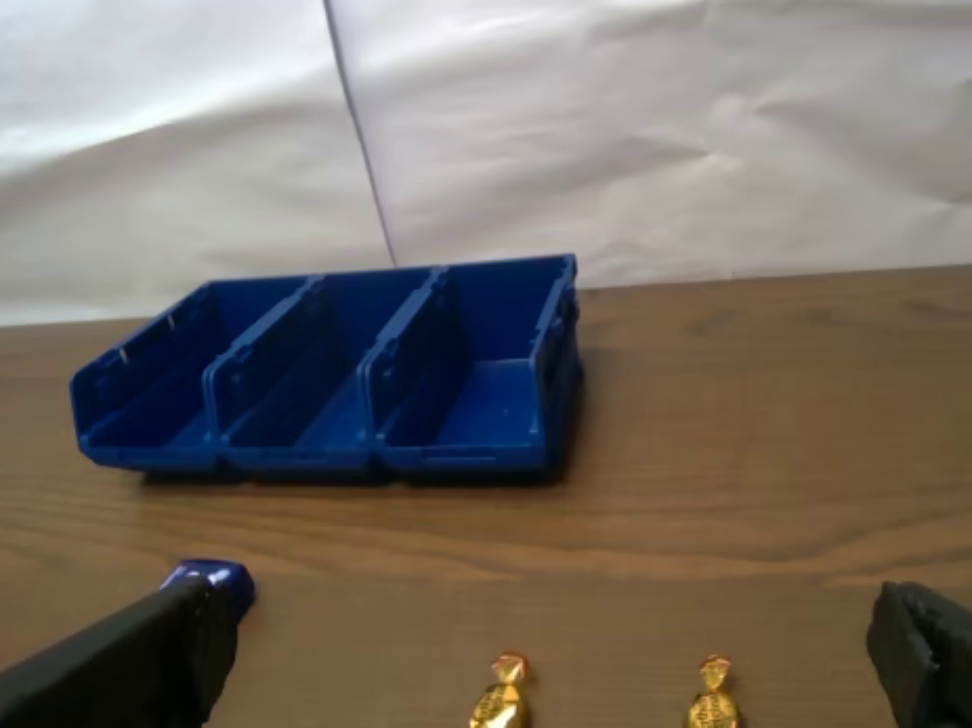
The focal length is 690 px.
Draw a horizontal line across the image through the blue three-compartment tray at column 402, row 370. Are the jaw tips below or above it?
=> Below.
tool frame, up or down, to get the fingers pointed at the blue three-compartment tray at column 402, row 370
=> Down.
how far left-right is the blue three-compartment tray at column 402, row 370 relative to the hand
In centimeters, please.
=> Left by 9.9 cm.
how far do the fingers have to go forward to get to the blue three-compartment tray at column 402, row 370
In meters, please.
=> 0.288 m.
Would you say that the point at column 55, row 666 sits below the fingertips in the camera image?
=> Yes.
